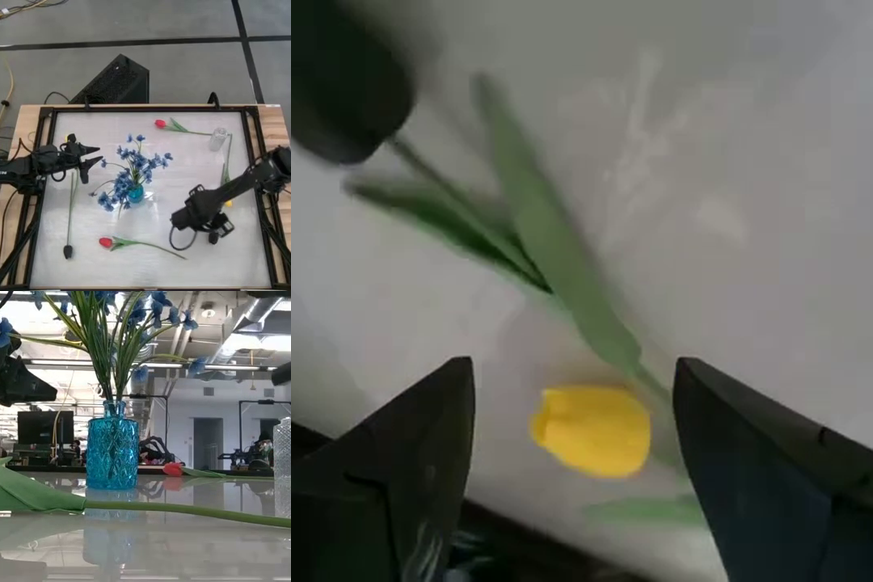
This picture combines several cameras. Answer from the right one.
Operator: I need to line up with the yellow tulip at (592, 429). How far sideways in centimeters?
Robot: right 1.5 cm
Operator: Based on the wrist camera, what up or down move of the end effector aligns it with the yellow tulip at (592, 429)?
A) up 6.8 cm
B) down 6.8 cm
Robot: B)
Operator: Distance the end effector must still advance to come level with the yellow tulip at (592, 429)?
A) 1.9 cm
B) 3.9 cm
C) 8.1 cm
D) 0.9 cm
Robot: C)
